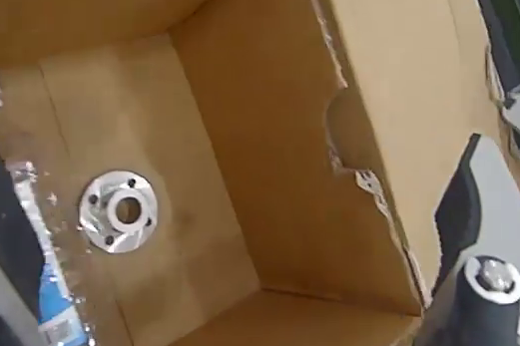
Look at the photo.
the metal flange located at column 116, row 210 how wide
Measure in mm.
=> 54 millimeters.
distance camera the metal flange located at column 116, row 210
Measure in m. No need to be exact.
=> 0.33 meters.
